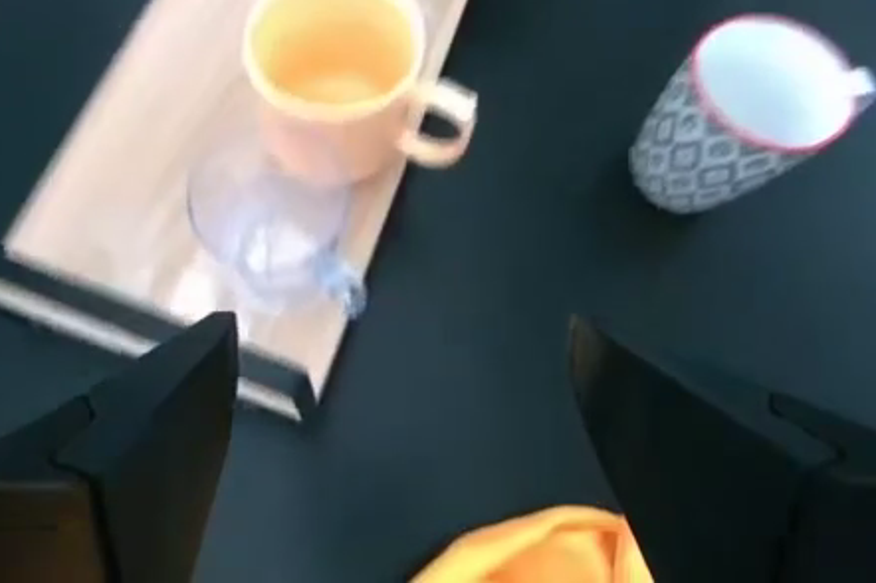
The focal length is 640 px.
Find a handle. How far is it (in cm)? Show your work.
Location: (339, 278)
Endpoints: (321, 260), (364, 307)
Size in the image = √((364 − 321)² + (307 − 260)²) = 64 px
Real size ≈ 3.5 cm
Depth = focal length × real size ÷ size in the image = 640 × 3.5 ÷ 64 = 35.0 cm
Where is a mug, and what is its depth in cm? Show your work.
Location: (767, 96)
Endpoints: (682, 64), (791, 165)
Size in the image = √((791 − 682)² + (165 − 64)²) = 149 px
Real size ≈ 7.7 cm
Depth = focal length × real size ÷ size in the image = 640 × 7.7 ÷ 149 = 33.1 cm
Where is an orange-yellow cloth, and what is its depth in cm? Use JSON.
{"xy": [569, 544], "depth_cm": 33.1}
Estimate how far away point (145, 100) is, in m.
0.398
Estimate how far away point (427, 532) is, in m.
0.345
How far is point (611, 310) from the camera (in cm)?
39.2
